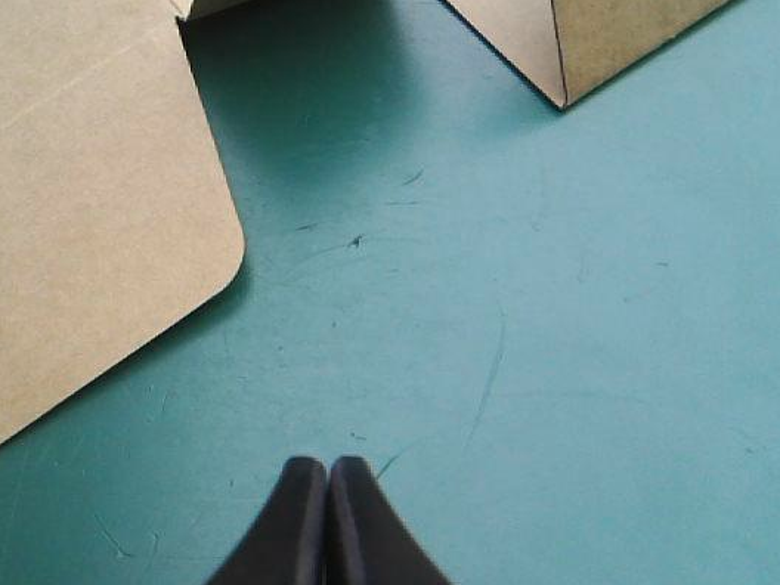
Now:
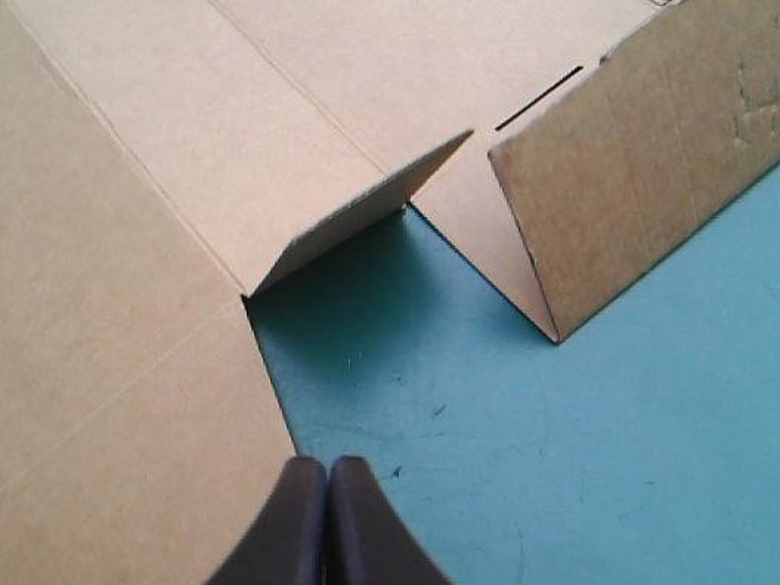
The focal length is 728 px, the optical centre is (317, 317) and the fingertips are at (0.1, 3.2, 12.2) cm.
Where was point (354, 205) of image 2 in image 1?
out of view
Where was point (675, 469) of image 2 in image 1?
[695, 251]
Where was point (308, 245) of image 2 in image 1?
out of view
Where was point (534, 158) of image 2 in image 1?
out of view
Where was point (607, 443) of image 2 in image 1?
[616, 221]
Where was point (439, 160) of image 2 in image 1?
out of view
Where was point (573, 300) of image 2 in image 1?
[588, 56]
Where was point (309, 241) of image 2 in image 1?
out of view
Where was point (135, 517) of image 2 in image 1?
[18, 265]
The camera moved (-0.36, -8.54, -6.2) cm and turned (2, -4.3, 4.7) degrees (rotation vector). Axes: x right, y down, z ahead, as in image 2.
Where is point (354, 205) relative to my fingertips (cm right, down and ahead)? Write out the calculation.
In image 1: out of view, so can't triangulate
Depth ≈ 28.8 cm
Right of the camera = (x - centre x) · depth / focal length = (354 - 317) · 28.8 / 728 = 1.5 cm
Down from the camera = (y - centre y) · depth / focal length = (205 - 317) · 28.8 / 728 = -4.4 cm
Offset = (right, down, depth) - fingertips = (1.5, -4.4, 28.8) - (0.1, 3.2, 12.2) = (1.4, -7.6, 16.6) cm
Between the fingers? no
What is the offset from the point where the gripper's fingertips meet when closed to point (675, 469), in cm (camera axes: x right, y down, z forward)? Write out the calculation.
In image 1: (695, 251)
Lens distortion: small
Corrected for the turn = (695, 251) rotated by (-2, 4.3, -4.7) degrees = (760, 240)
Shift in y = 240 - 469 = -229 px
Pixels from centre = 240 - 317 = -77 px
Depth = (focal length · move down - pixels from centre · move ahead) / shift = (728 · (-8.54) - (-77) · (-6.2)) / (-229) = (-6217.12 - 477.4) / (-229) = -6694.52 / (-229) = 29.2 cm
Right of the camera = (x - centre x) · depth / focal length = (675 - 317) · 29.2 / 728 = 14.4 cm
Down from the camera = (y - centre y) · depth / focal length = (469 - 317) · 29.2 / 728 = 6.1 cm
Offset = (right, down, depth) - fingertips = (14.4, 6.1, 29.2) - (0.1, 3.2, 12.2) = (14.3, 2.9, 17.0) cm
Between the fingers? no
